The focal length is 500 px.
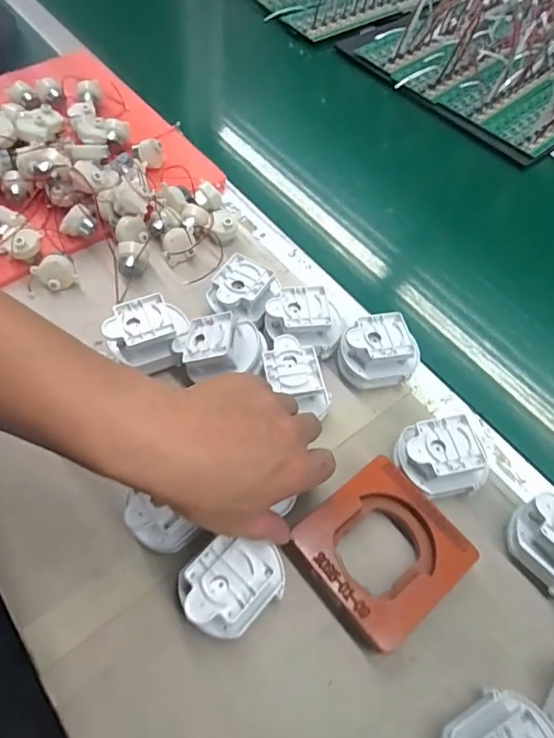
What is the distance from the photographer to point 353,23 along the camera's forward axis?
0.826m

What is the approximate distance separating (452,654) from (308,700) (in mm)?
104

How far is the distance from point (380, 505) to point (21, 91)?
0.624 meters

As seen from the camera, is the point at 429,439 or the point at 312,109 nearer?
the point at 429,439

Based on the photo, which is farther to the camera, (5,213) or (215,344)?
(5,213)

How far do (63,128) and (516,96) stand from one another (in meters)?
0.622

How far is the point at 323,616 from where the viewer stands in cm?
35.4

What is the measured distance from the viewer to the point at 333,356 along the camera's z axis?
46.0 cm

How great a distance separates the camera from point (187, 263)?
52.7 cm

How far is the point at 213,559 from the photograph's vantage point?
1.070 ft

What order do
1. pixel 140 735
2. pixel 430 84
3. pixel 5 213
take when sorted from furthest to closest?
pixel 430 84
pixel 5 213
pixel 140 735

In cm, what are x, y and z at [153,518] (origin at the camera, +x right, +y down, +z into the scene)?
(-8.3, 10.1, 33.9)

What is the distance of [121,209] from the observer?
513 mm

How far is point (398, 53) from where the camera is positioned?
2.462 ft

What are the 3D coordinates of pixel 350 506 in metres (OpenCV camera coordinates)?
(0.054, 0.101, 0.369)

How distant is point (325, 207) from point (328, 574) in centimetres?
101.5

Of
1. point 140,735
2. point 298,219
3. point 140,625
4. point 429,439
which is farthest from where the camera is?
point 298,219

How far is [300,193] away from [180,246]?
85.4 centimetres

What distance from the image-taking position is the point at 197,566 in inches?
12.72

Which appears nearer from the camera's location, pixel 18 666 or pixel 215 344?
pixel 18 666

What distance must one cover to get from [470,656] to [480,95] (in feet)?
2.317

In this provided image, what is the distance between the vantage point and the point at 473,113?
2.279 ft

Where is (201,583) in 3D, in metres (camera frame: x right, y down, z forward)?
(-0.048, 0.136, 0.317)
